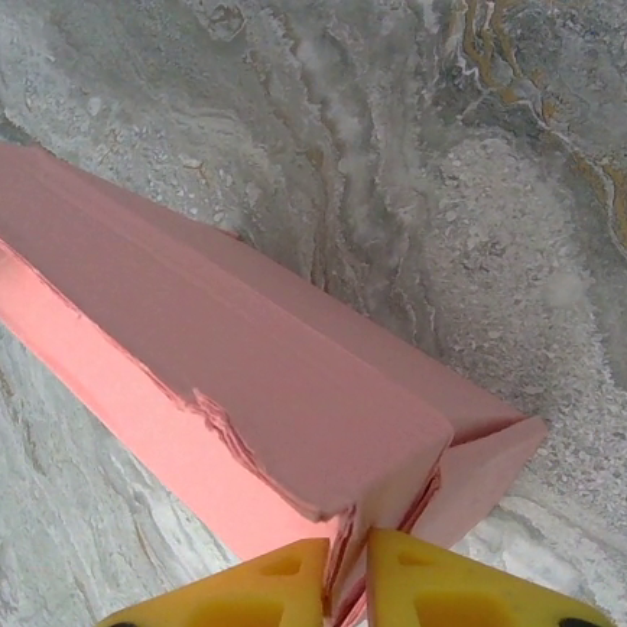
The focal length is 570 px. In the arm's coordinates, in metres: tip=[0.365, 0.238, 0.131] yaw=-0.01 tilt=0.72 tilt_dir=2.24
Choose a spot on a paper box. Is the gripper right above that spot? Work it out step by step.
Paper box: pixel (240, 376)
Spot straight below the gripper: (349, 560)
Error right in the picture ≈ -0.015 m
Error up in the picture ≈ 0.031 m
Picture right, in the arm's axes = (cos(yaw), sin(yaw)) = (cos(-0.01), sin(-0.01)) = (1.000, -0.010)
Picture up, in the arm's axes = (-sin(yaw), cos(yaw)) = (0.010, 1.000)
Move = error right × picture right + error up × picture up = -0.015 × (1.000, -0.010) + 0.031 × (0.010, 1.000) = (-0.015, 0.031) m
Goal = tip + move = (0.365, 0.238) + (-0.015, 0.031) = (0.350, 0.269) m
Length of the move = √((-0.015)² + 0.031²) = 0.034 m
Lined up (within 0.02 m)? 0.034 ≥ 0.02, so no
